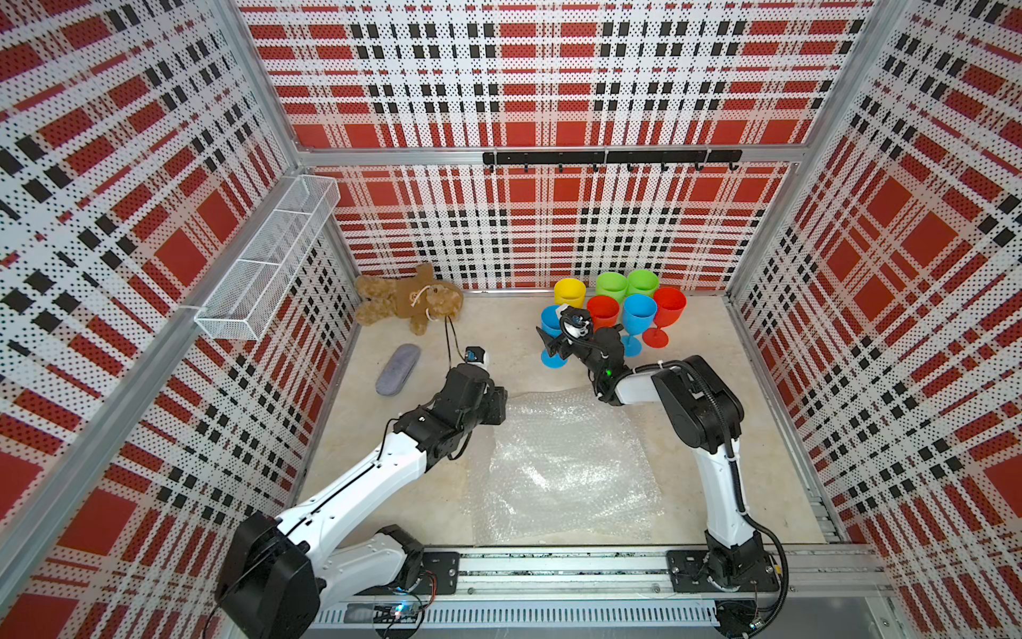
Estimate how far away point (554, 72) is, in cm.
79.4
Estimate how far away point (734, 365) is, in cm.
107.9
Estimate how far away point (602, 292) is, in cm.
102.4
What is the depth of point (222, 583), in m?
0.42
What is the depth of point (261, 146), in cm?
82.2
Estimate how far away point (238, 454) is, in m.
0.75
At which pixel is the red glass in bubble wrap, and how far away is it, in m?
(669, 304), 0.989 m
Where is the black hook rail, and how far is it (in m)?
(700, 157), 0.904 m
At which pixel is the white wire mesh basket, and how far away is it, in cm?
(242, 308), 69.6 cm
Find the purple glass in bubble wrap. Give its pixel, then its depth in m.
(400, 363), 1.035 m
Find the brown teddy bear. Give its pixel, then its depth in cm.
(422, 299), 111.6 cm
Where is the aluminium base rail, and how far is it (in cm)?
(622, 590), 74.2 cm
